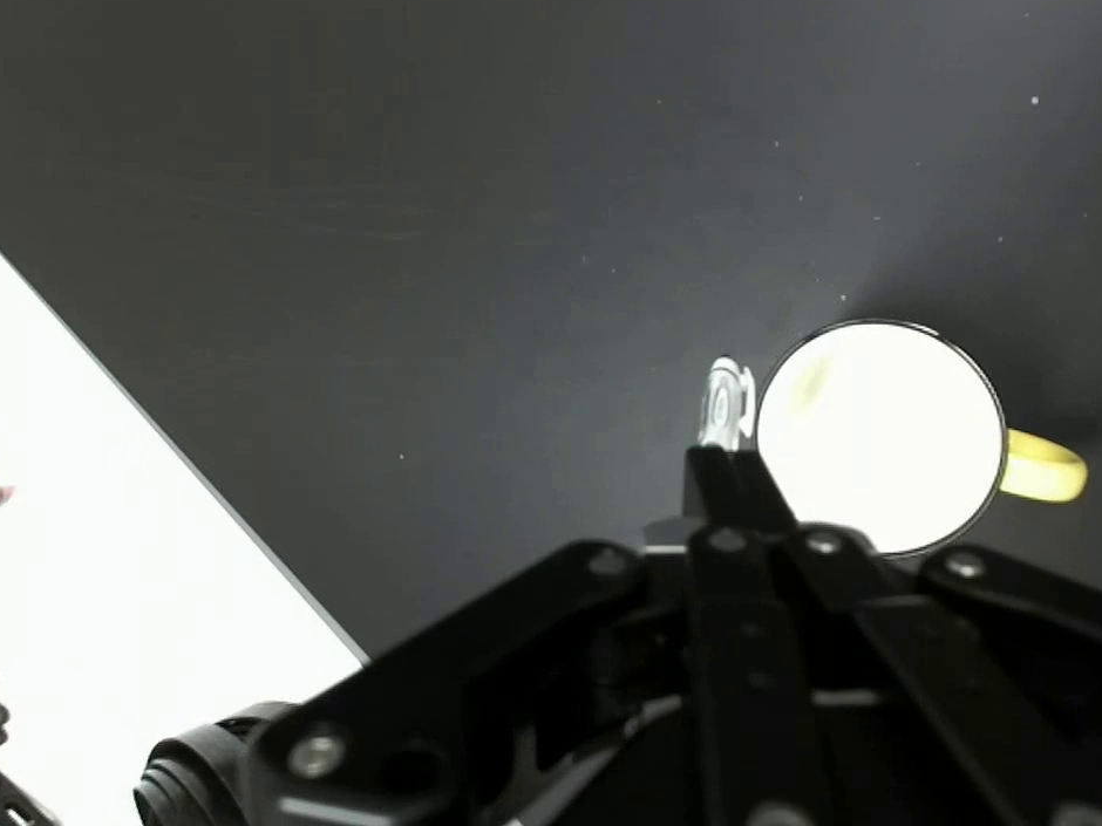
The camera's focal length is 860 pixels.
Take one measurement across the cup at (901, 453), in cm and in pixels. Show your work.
Real size ≈ 9.6 cm
Edge pixels: (788, 351), (975, 520)
Size in the image = √((975 − 788)² + (520 − 351)²) = 252 px
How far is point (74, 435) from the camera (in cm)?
67.0
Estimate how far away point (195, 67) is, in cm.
56.6
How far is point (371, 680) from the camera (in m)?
0.096
